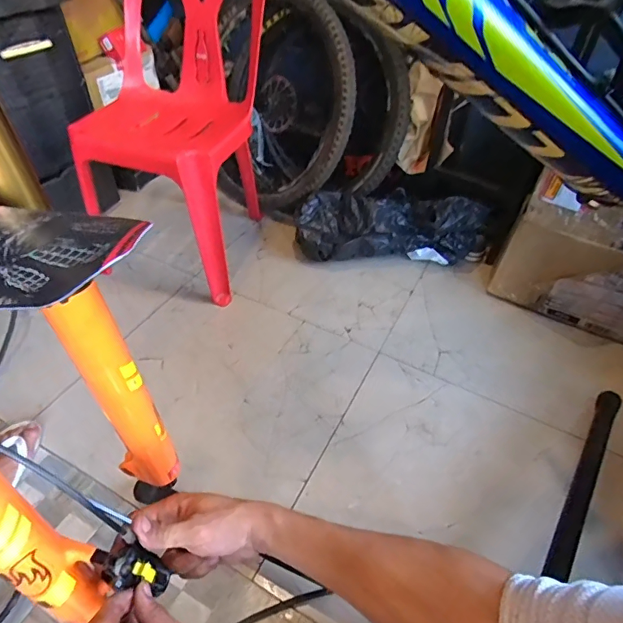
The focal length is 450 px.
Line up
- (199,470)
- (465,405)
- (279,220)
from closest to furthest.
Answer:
(199,470) → (465,405) → (279,220)

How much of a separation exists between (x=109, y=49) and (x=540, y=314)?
153.6 centimetres

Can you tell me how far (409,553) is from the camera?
409 millimetres

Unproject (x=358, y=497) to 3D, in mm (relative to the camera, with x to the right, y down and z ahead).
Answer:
(97, 379, 929)

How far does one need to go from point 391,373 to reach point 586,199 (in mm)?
838

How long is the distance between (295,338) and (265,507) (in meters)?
0.749

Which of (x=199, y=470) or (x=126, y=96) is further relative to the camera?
(x=126, y=96)

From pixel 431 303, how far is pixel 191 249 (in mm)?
787

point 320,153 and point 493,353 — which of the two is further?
point 320,153

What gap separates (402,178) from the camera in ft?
5.347

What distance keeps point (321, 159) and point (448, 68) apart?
47.88 inches

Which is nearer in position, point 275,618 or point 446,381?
point 275,618

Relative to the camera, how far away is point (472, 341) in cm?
121.9

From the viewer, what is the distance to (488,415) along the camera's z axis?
1.076 metres

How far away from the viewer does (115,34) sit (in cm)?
136.7

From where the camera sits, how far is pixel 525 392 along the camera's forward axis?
1.120 metres

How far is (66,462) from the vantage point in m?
0.945

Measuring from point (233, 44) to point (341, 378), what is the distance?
1.197 metres

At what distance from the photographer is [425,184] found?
1.592 metres

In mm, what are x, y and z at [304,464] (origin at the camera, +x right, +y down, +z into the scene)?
(-15, 318, 951)

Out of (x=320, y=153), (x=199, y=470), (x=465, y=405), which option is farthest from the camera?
(x=320, y=153)

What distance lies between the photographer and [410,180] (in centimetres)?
163.0

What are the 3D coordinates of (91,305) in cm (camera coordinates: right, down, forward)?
(-18.6, -0.5, 38.4)
